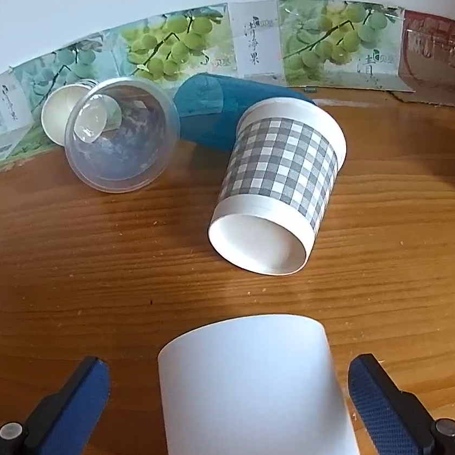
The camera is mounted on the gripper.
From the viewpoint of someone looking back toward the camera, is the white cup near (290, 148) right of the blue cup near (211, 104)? No
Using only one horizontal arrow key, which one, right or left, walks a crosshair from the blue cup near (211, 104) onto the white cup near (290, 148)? Right
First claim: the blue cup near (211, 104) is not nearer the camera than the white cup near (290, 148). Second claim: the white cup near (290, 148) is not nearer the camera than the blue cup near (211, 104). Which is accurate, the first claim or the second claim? The first claim
